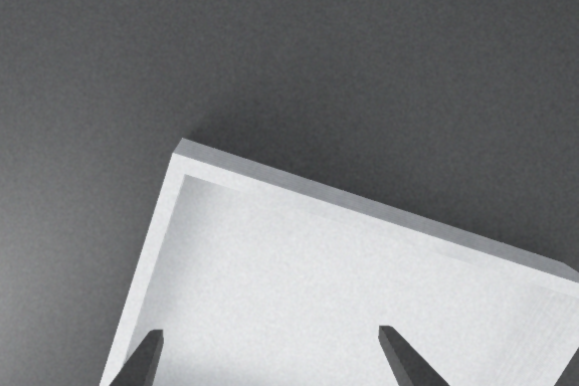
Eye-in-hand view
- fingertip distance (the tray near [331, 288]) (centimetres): 4.2
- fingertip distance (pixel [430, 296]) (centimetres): 7.8
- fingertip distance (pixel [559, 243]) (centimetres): 13.1
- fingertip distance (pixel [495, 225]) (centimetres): 10.4
